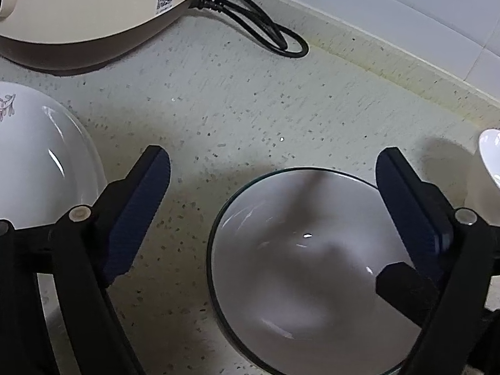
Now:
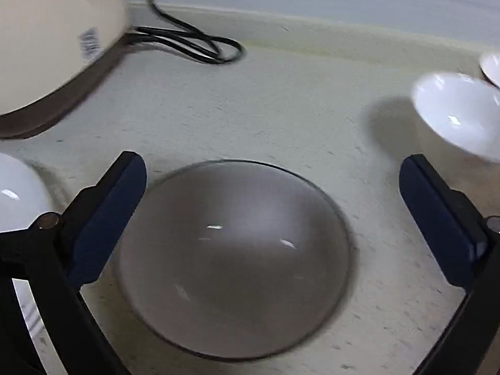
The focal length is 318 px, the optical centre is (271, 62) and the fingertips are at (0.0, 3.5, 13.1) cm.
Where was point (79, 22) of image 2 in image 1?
out of view
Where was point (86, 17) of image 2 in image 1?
out of view
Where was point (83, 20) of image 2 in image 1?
out of view
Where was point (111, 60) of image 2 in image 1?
[173, 18]
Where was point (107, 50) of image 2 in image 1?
[175, 7]
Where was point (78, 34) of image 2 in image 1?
out of view
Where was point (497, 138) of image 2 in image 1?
out of view
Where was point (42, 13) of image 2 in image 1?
out of view
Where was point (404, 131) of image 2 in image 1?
[453, 172]
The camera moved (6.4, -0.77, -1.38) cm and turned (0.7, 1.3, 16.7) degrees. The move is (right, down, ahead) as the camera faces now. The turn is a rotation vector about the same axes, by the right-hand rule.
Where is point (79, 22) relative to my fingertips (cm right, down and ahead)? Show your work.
In image 1: out of view, so can't triangulate
Depth ~ 24.9 cm
Right of the camera ~ -17.4 cm
Down from the camera ~ -3.6 cm
Offset = (right, down, depth) - fingertips = (-17.4, -3.6, 24.9) - (0.0, 3.5, 13.1) = (-17.4, -7.1, 11.8) cm
If I closed now, would that point be between the fingertips? no
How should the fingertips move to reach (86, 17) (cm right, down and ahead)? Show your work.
In image 1: out of view, so can't triangulate
Depth ~ 25.7 cm
Right of the camera ~ -17.2 cm
Down from the camera ~ -4.2 cm
Offset = (right, down, depth) - fingertips = (-17.2, -4.2, 25.7) - (0.0, 3.5, 13.1) = (-17.2, -7.7, 12.6) cm
If I closed now, would that point be between the fingertips? no
